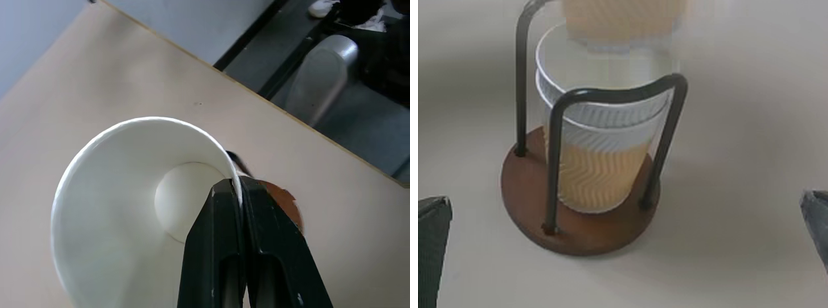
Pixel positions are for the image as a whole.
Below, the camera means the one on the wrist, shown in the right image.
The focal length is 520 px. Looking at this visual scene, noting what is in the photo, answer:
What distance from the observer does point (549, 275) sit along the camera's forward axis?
0.992 ft

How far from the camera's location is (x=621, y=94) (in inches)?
8.99

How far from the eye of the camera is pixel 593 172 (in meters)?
0.272

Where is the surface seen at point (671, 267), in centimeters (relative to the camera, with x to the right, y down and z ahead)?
(2.9, 7.0, 31.9)

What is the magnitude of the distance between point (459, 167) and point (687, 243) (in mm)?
156

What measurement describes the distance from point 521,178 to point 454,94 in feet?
0.339

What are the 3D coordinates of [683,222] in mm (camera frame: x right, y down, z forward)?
(39, 45, 341)

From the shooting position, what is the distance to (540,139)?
349 millimetres

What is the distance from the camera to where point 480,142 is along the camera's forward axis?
0.358m

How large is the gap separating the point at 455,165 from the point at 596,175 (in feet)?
0.389

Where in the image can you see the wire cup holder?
[575, 218]

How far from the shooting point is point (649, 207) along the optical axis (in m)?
0.327

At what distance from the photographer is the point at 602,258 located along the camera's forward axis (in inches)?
12.40

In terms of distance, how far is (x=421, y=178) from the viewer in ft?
1.086

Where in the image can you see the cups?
(596, 132)
